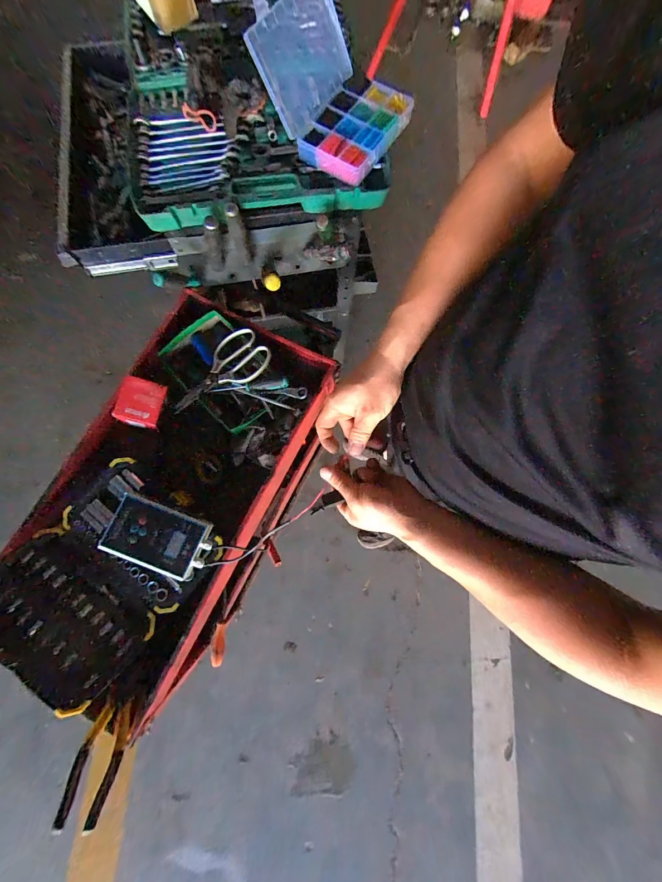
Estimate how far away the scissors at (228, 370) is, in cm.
61.2
